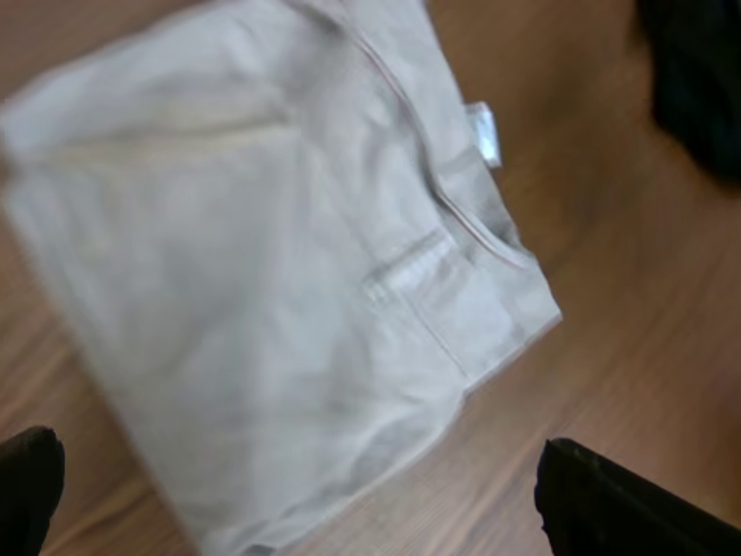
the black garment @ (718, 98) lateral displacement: right: 29.3 cm
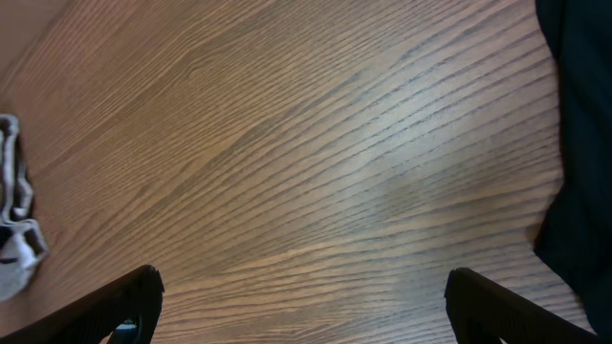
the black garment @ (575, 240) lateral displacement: right: 16.9 cm
